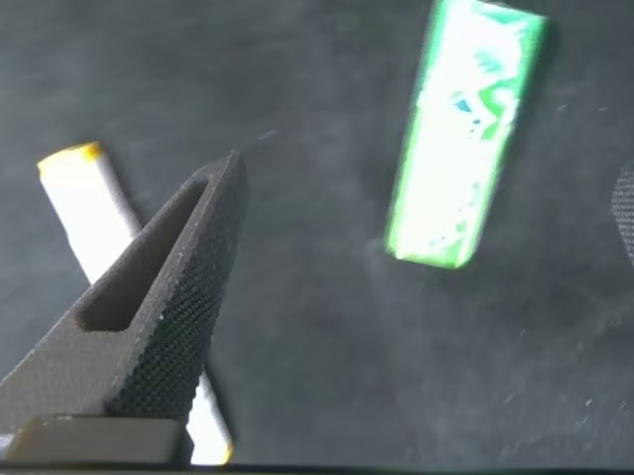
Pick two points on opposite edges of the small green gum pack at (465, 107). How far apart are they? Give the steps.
Actual size ≈ 8.0 cm
Opposite edges: (423, 262), (494, 3)
Size in the image = √((494 - 423)² + (262 - 3)²) = 269 px
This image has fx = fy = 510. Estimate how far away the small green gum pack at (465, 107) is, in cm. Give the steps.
Depth = focal length × actual size / size in the image = 510 × 8.0 / 269 = 15.2 cm
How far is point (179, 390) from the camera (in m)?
0.09
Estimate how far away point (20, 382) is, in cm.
7.0
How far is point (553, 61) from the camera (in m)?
0.15
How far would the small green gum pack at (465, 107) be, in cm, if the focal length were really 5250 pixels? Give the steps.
Depth = focal length × actual size / size in the image = 5250 × 8.0 / 269 = 156.1 cm
